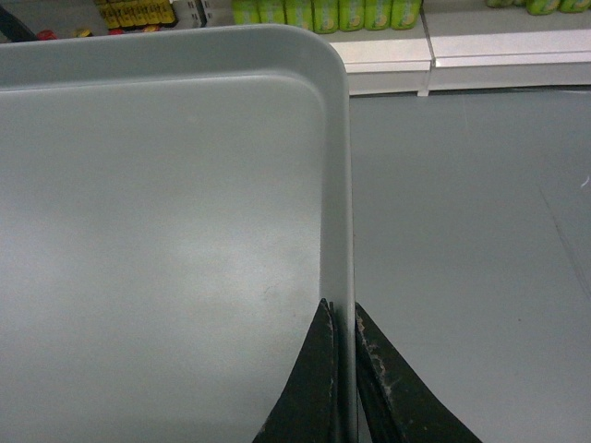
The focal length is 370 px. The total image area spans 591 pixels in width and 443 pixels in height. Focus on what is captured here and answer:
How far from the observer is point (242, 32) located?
13.6cm

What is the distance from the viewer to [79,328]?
10.7 centimetres

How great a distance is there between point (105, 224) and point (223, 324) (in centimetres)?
5.4

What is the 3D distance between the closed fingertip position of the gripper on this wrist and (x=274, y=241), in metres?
0.028

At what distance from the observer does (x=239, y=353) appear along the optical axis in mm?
101

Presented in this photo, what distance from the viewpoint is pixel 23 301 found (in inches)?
4.46

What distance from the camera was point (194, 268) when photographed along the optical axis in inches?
4.43

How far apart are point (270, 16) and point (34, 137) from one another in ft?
4.629

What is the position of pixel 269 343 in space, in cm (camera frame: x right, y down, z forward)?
(-0.9, 3.1, 10.0)

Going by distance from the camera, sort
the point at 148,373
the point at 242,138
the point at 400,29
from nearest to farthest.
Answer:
the point at 148,373 → the point at 242,138 → the point at 400,29

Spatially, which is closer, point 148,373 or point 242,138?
point 148,373

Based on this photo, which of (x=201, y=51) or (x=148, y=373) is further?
(x=201, y=51)

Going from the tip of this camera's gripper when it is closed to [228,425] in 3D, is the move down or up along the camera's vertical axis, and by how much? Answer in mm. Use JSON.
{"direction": "down", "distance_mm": 26}

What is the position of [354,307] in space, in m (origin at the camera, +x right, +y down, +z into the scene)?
(0.012, 0.019, 0.088)

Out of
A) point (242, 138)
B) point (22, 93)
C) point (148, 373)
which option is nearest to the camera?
point (148, 373)

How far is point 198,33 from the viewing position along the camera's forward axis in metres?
0.138

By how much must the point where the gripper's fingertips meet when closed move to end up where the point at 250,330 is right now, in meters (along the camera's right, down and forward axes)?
(-0.023, 0.005, 0.001)

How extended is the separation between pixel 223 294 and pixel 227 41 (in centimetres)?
9.5

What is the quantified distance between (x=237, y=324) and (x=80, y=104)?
0.112 metres

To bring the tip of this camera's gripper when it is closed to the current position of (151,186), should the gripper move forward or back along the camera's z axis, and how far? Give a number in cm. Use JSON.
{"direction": "forward", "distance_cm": 2.6}

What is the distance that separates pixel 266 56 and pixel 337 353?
0.363ft

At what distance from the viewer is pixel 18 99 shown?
155 millimetres

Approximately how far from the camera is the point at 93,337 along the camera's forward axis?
0.106 meters

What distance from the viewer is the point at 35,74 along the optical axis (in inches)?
5.92

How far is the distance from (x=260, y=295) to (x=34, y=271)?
0.244 ft

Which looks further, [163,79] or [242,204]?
[163,79]

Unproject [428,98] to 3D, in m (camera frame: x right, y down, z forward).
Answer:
(0.472, -0.490, 1.383)
